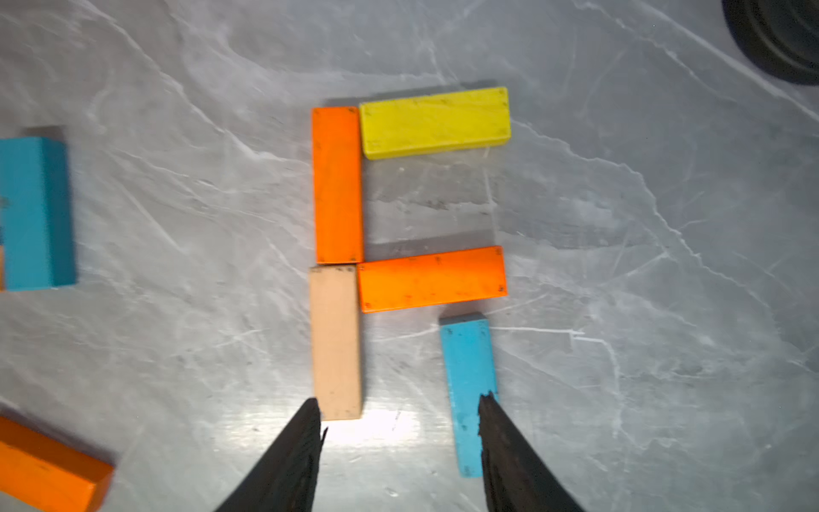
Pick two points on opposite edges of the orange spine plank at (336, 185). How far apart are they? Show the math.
Real span ≈ 3.0 cm
Edges: (313, 186), (362, 185)
Span in pixels = √((362 - 313)² + (186 - 185)²) = 49 px
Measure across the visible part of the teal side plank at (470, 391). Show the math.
Real span ≈ 3.0 cm
Edges: (448, 395), (497, 388)
Span in pixels = √((497 - 448)² + (395 - 388)²) = 49 px
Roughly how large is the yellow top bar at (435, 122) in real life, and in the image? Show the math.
Real span ≈ 9.1 cm
Edges: (361, 131), (509, 115)
Span in pixels = √((509 - 361)² + (131 - 115)²) = 149 px
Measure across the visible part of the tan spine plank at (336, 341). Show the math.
Real span ≈ 3.2 cm
Edges: (310, 343), (362, 341)
Span in pixels = √((362 - 310)² + (343 - 341)²) = 52 px
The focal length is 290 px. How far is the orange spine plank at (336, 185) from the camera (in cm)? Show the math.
Distance from the camera = focal length · real span / span in pixels = 290 · 3.0 / 49 = 17.8 cm
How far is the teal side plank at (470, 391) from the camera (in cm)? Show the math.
Distance from the camera = focal length · real span / span in pixels = 290 · 3.0 / 49 = 17.8 cm
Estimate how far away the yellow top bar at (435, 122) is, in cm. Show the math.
Distance from the camera = focal length · real span / span in pixels = 290 · 9.1 / 149 = 17.7 cm
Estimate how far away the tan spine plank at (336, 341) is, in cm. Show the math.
Distance from the camera = focal length · real span / span in pixels = 290 · 3.2 / 52 = 17.8 cm
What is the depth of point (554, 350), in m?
0.191
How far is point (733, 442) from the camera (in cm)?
18.8
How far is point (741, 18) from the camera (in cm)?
17.9
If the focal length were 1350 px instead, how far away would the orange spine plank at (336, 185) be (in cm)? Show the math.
Distance from the camera = focal length · real span / span in pixels = 1350 · 3.0 / 49 = 82.7 cm
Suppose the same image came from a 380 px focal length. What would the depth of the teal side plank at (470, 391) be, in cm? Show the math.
Distance from the camera = focal length · real span / span in pixels = 380 · 3.0 / 49 = 23.3 cm
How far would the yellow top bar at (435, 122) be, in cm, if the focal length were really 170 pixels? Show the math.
Distance from the camera = focal length · real span / span in pixels = 170 · 9.1 / 149 = 10.4 cm
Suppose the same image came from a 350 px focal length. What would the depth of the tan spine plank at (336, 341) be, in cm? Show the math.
Distance from the camera = focal length · real span / span in pixels = 350 · 3.2 / 52 = 21.5 cm
